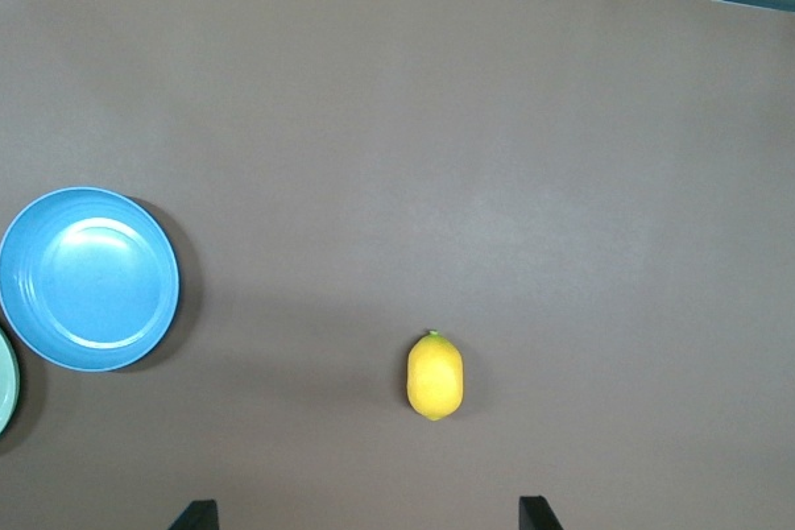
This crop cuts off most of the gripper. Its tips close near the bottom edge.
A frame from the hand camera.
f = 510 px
What distance along the pointing axis separates the jaws from the lemon?

approximately 34.4 cm

